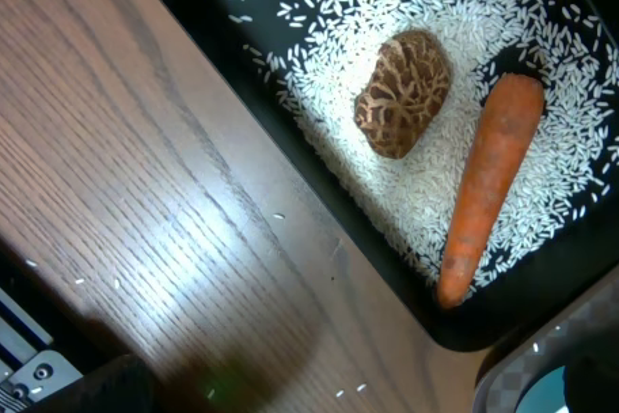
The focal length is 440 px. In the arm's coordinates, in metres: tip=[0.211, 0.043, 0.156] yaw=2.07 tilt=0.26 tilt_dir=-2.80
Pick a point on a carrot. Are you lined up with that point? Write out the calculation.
Carrot: pixel (513, 105)
Going straight down, the gripper lands at: (345, 223)
Offset right in the image: about 0.083 m
Offset up in the image: about 0.066 m
Image right, in the arm's axes = (cos(yaw), sin(yaw)) = (cos(2.07), sin(2.07)) = (-0.479, 0.878)
Image up, in the arm's axes = (-sin(yaw), cos(yaw)) = (-0.878, -0.479)
Move = offset right * image right + offset up * image up = 0.083 * (-0.479, 0.878) + 0.066 * (-0.878, -0.479) = (-0.098, 0.041) m
Target = tip + move = (0.211, 0.043) + (-0.098, 0.041) = (0.113, 0.084) m
Length of the move = sqrt((-0.098)^2 + 0.041^2) = 0.106 m
Lined up (within 0.02 m)? 0.106 >= 0.02, so no
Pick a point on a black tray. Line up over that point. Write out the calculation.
Black tray: pixel (511, 307)
Going straight down, the gripper lands at: (345, 223)
Offset right in the image: about 0.098 m
Offset up in the image: about -0.049 m
Image right, in the arm's axes = (cos(yaw), sin(yaw)) = (cos(2.07), sin(2.07)) = (-0.479, 0.878)
Image up, in the arm's axes = (-sin(yaw), cos(yaw)) = (-0.878, -0.479)
Move = offset right * image right + offset up * image up = 0.098 * (-0.479, 0.878) + (-0.049) * (-0.878, -0.479) = (-0.004, 0.110) m
Target = tip + move = (0.211, 0.043) + (-0.004, 0.110) = (0.207, 0.153) m
Length of the move = sqrt((-0.004)^2 + 0.110^2) = 0.110 m
Lined up before the move (within 0.02 m)? 0.110 >= 0.02, so no
